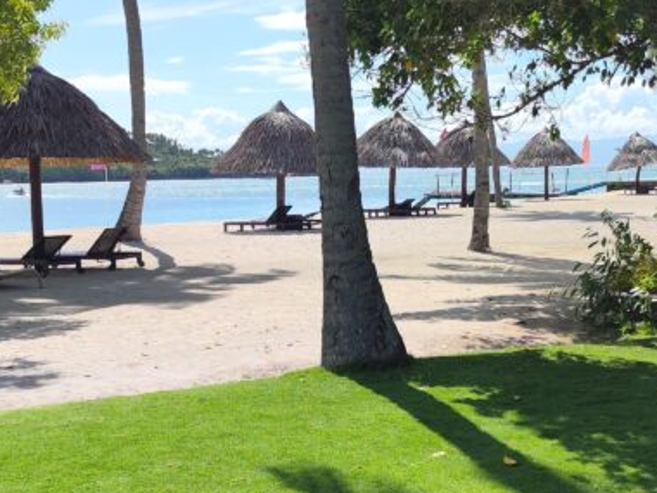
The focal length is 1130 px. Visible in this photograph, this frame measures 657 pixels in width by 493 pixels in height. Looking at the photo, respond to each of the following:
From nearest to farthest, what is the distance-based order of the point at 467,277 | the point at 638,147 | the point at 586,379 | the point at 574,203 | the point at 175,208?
the point at 586,379 → the point at 467,277 → the point at 574,203 → the point at 638,147 → the point at 175,208

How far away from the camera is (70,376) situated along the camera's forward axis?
8.74 m

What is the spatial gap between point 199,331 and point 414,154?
2154 centimetres

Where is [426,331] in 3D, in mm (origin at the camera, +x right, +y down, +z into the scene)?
(908, 782, 10346)

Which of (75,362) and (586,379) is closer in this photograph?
(586,379)

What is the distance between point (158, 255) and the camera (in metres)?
20.8

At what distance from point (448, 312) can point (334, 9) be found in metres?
4.58

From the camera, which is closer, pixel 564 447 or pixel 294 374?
pixel 564 447

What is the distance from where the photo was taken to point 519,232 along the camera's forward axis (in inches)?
951

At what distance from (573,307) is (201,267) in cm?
815

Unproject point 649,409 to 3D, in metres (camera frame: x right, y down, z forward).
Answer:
(1.91, 0.97, 6.56)

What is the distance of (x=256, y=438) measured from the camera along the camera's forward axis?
611 centimetres

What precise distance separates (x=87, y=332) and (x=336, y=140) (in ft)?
14.2

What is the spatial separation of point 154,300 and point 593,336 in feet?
20.3

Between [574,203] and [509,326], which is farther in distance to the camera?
[574,203]

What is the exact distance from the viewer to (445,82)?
32.8 ft

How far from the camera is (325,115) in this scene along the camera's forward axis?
314 inches

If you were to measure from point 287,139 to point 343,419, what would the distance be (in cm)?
2196

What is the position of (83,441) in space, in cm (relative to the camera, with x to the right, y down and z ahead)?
(-130, 105, 616)

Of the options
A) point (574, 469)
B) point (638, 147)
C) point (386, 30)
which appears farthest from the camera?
point (638, 147)

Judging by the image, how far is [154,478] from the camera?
212 inches

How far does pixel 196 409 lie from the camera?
6.92 metres

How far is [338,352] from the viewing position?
26.8ft
